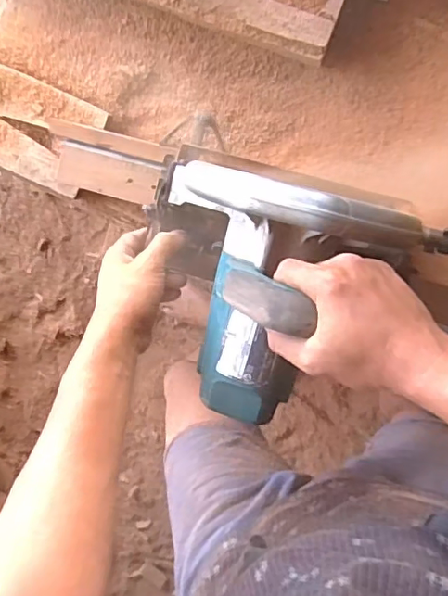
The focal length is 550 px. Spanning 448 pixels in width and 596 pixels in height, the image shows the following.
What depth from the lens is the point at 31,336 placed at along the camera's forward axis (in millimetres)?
1326

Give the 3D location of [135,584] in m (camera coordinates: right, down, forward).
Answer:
(-0.219, 0.702, 1.440)

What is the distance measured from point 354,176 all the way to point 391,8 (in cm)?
19.3

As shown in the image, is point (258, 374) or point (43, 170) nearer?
point (258, 374)

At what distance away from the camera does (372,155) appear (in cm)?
64.5

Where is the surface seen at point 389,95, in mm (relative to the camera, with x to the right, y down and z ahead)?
(195, -240, 631)

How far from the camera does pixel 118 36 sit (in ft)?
2.12

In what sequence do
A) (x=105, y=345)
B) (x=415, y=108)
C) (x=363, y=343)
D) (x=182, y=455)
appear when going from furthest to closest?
(x=182, y=455)
(x=415, y=108)
(x=105, y=345)
(x=363, y=343)

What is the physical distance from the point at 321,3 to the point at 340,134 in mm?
149

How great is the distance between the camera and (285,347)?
42.4 cm

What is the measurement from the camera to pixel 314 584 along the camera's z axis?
1.158 ft

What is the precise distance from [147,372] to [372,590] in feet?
3.48

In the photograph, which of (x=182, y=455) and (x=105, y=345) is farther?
(x=182, y=455)

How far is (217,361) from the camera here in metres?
0.50

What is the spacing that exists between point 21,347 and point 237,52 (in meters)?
0.95

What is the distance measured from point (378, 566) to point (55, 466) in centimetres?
23.3

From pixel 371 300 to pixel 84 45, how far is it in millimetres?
500

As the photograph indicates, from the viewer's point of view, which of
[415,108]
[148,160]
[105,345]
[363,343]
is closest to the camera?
[363,343]

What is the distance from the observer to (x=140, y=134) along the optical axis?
669 millimetres

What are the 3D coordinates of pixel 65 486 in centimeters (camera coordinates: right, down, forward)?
(-11.6, 13.5, 41.4)

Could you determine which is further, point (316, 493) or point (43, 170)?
point (43, 170)

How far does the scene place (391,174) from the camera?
0.65 metres

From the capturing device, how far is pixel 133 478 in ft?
4.61
